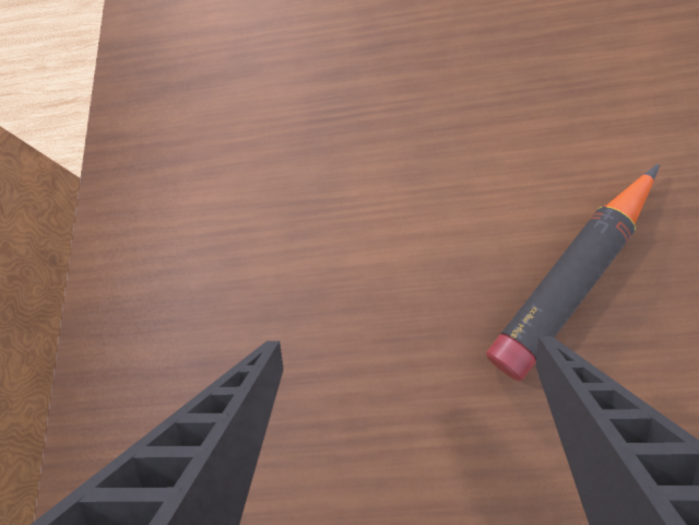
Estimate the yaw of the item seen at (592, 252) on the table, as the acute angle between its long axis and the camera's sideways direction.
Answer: 49 deg.
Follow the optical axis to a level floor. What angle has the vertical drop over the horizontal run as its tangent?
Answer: 69 deg.
